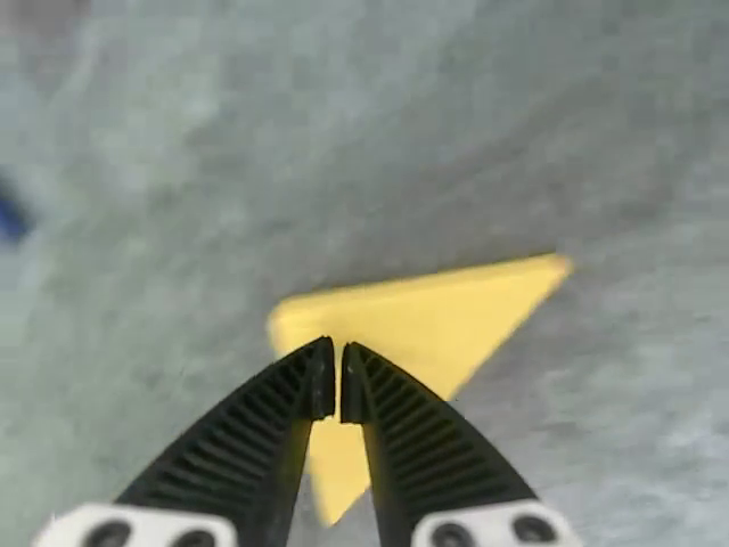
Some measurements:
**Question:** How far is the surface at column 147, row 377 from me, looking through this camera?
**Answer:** 0.142 m

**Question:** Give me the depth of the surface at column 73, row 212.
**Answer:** 0.124 m

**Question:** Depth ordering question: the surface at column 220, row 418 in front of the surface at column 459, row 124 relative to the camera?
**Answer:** Yes

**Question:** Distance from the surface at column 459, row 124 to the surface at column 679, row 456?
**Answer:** 0.123 m

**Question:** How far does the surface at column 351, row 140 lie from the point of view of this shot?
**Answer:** 0.119 m

